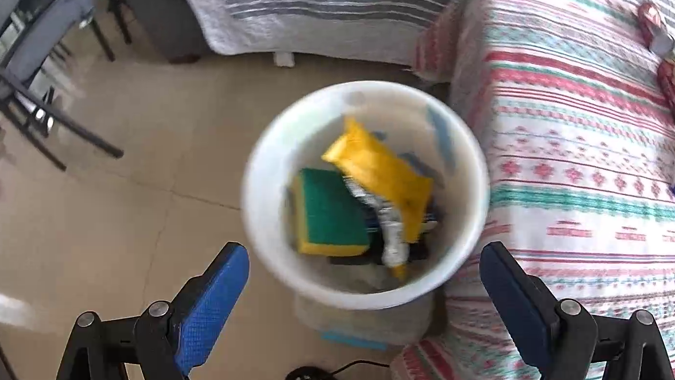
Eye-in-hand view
When handing tools across in bottom-to-top image order, which of the green-and-yellow sponge or the yellow wrapper passes over last?
=> the yellow wrapper
Scanned at equal distance, which of the green-and-yellow sponge or the white bucket located at (411,122) would fill fewer pixels of a time-of-flight sensor's image?
=> the green-and-yellow sponge
Which would need the larger protective sleeve, the green-and-yellow sponge or the white bucket located at (411,122)?
=> the white bucket
